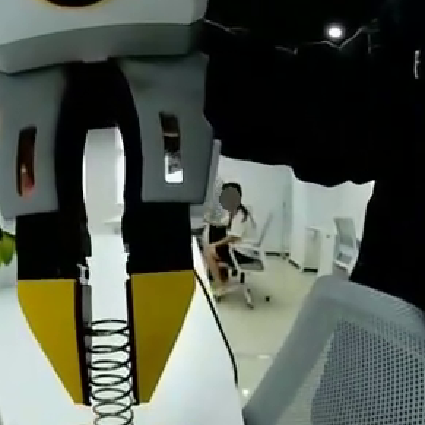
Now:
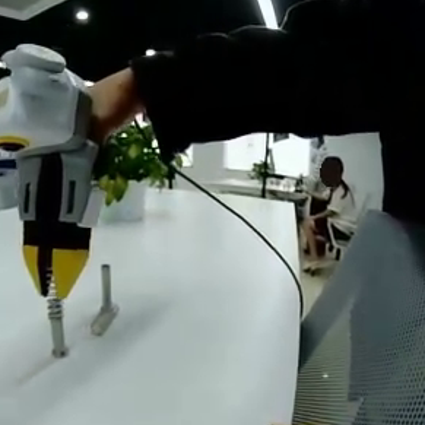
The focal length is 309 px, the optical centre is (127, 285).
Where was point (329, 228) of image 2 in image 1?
[231, 254]
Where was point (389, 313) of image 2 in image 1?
[373, 418]
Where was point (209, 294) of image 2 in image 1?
hidden
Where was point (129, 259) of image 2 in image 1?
[22, 347]
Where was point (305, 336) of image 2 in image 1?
out of view
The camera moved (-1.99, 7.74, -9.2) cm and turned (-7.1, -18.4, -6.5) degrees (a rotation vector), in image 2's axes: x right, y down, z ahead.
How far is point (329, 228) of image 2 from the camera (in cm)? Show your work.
In image 1: (231, 254)
Lens distortion: too large to triangulate
Depth by eye ≈ 257.9 cm
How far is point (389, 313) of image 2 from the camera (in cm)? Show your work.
In image 1: (373, 418)
Lens distortion: too large to triangulate
Depth by eye ≈ 19.6 cm
